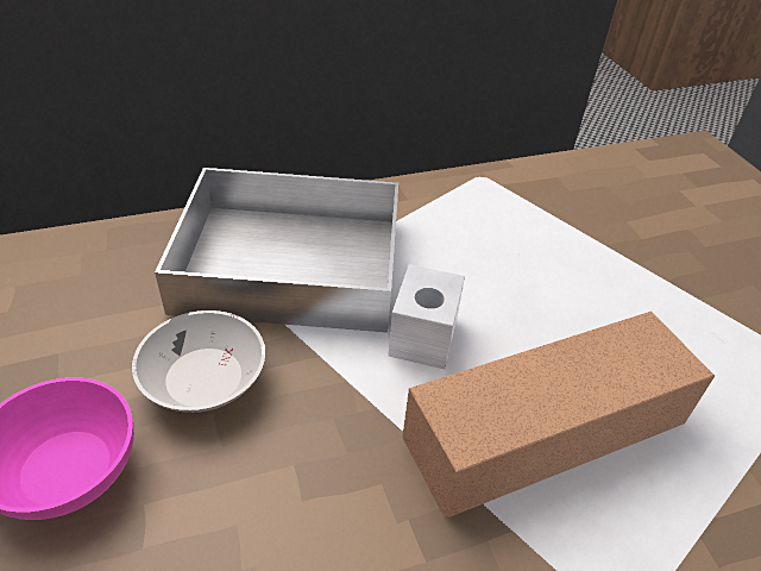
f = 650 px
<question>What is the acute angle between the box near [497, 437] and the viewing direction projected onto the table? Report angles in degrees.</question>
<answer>64 degrees</answer>
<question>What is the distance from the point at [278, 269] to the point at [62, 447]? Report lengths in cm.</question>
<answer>24.1cm</answer>
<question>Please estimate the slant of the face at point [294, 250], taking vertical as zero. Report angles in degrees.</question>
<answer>90 degrees</answer>
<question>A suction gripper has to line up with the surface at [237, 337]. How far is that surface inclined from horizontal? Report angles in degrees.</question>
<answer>52 degrees</answer>
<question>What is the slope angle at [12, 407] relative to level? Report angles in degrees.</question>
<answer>80 degrees</answer>
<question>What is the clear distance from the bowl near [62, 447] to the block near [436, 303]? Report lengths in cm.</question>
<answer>20.5cm</answer>
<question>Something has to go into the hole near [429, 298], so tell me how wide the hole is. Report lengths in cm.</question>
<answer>2.5cm</answer>
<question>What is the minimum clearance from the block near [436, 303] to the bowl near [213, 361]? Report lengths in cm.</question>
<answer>10.2cm</answer>
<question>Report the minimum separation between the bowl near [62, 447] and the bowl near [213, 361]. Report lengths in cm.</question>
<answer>1.4cm</answer>
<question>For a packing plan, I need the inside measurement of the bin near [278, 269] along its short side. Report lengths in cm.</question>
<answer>15.1cm</answer>
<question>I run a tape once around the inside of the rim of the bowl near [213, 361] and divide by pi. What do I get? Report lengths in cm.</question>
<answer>9.5cm</answer>
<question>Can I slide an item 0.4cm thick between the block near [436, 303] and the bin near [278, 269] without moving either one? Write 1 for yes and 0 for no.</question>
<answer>1</answer>
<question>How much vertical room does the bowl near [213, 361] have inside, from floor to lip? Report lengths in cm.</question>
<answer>2.4cm</answer>
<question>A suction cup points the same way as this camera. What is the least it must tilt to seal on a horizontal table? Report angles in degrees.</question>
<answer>47 degrees</answer>
